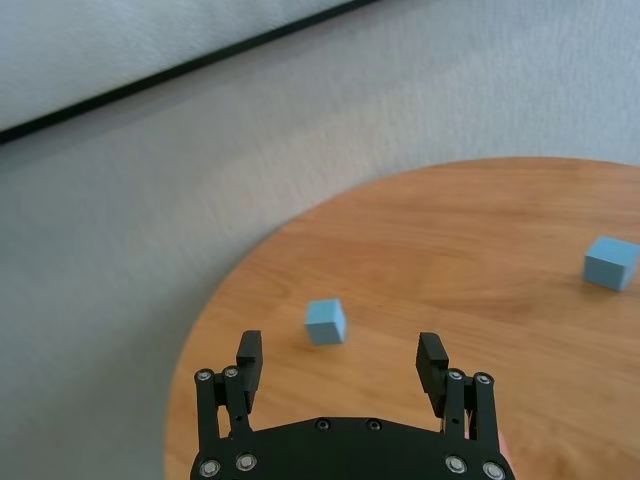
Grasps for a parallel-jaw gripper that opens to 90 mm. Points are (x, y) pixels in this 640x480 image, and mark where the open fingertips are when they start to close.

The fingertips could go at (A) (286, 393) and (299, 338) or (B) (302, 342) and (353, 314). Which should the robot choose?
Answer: B

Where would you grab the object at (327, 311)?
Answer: [[303, 330], [354, 325]]

